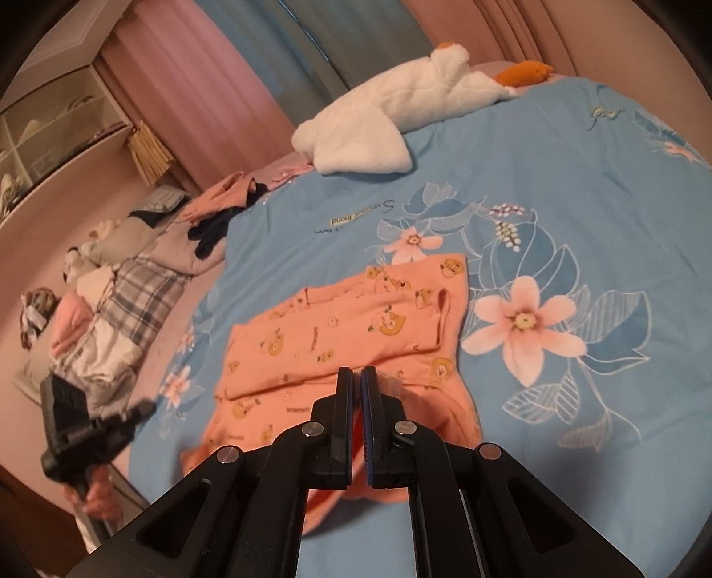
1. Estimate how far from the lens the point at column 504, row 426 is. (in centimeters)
~16.2 cm
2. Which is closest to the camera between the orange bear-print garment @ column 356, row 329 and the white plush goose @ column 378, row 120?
the orange bear-print garment
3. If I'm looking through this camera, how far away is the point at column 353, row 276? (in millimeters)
~390 mm
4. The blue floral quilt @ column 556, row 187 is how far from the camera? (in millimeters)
~273 mm
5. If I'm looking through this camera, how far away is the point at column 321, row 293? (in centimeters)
~40.6 cm
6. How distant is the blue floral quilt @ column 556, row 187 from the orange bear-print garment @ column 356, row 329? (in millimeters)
~331 mm
